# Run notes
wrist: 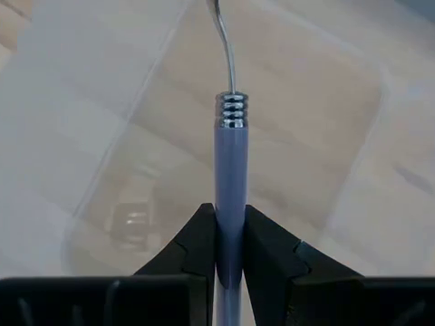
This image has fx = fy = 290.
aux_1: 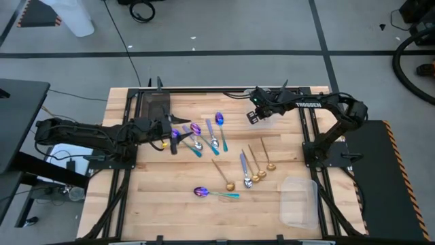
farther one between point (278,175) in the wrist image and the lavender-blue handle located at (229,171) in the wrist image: point (278,175) in the wrist image
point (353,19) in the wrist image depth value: 162 millimetres
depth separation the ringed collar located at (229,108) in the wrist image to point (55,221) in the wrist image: 63 millimetres
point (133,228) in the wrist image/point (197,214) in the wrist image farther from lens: point (133,228) in the wrist image
